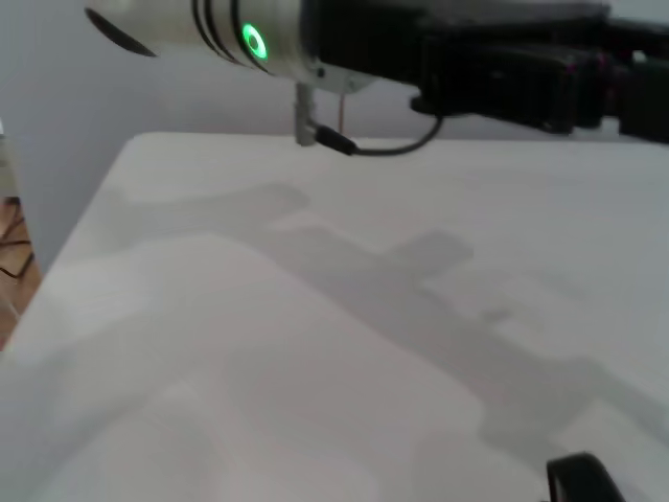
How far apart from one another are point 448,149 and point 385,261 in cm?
21.8

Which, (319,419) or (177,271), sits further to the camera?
(177,271)

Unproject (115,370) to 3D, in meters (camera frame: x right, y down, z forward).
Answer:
(-0.124, 0.064, 0.349)

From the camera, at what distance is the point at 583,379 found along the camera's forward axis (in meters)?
0.365

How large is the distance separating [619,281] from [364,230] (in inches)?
7.33

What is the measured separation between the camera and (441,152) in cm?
61.9

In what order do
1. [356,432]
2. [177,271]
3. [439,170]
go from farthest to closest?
1. [439,170]
2. [177,271]
3. [356,432]

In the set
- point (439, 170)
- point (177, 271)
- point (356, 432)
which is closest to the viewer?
point (356, 432)

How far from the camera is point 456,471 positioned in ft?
1.009

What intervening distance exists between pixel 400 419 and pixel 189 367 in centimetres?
12.0

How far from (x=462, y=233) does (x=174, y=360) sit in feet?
0.802

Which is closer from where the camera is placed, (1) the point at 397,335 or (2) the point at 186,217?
(1) the point at 397,335

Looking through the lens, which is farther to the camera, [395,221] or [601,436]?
[395,221]

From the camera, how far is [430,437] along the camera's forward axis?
1.060 feet

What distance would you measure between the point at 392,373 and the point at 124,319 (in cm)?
16.5

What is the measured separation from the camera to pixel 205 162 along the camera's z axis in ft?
1.889

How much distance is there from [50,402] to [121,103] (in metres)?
0.409

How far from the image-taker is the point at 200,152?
59.3 centimetres

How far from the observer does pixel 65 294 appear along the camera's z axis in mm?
403

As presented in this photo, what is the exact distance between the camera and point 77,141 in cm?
68.2

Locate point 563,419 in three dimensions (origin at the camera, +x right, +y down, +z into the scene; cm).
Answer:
(11.8, 8.8, 33.9)

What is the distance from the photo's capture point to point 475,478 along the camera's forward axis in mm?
305

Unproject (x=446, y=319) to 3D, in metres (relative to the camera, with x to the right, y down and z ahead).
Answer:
(0.067, 0.042, 0.404)
